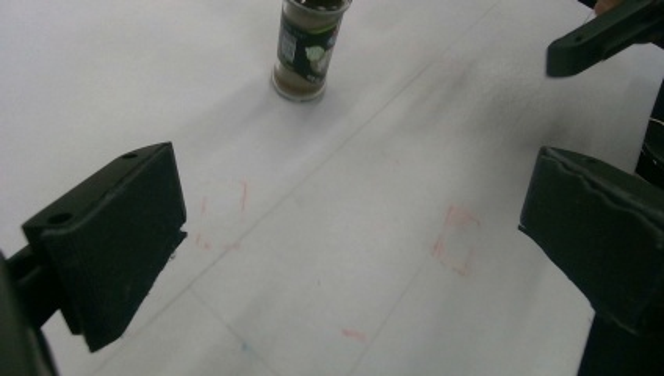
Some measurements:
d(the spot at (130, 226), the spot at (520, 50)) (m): 0.403
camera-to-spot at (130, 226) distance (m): 0.069
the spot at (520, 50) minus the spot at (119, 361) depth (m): 0.200
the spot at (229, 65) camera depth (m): 0.256
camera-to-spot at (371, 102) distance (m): 0.270
